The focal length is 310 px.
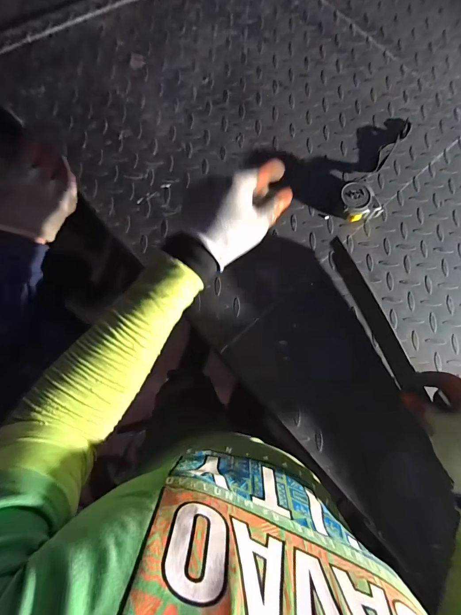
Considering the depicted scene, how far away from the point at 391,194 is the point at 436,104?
202 millimetres

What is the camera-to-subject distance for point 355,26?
599mm

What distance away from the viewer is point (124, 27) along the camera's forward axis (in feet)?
1.933

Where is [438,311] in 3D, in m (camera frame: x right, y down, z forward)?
(0.318, 0.006, 0.479)

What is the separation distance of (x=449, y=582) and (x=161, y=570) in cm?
38.2

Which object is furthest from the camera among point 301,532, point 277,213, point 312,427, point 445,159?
point 445,159

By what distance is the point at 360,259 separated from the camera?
0.498 m

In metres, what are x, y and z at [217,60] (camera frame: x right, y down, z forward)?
(-0.024, -0.459, 0.581)

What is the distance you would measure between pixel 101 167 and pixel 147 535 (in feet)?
1.733

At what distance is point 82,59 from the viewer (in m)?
0.574

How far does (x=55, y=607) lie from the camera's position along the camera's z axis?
0.138 m

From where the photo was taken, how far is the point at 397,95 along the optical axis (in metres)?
0.564

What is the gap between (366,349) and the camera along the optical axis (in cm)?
47.6

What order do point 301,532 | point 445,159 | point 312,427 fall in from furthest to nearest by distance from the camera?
point 445,159 > point 312,427 > point 301,532

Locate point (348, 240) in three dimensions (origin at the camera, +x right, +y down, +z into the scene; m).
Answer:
(0.191, -0.109, 0.506)

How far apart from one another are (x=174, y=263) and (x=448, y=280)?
431 millimetres

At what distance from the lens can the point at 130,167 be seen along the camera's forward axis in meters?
0.528

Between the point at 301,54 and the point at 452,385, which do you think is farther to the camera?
the point at 301,54

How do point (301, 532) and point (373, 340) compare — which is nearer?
point (301, 532)

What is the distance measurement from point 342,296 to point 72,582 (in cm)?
44.4

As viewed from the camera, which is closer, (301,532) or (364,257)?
(301,532)

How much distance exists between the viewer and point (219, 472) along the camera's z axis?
0.317 metres

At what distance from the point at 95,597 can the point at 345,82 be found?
744 mm
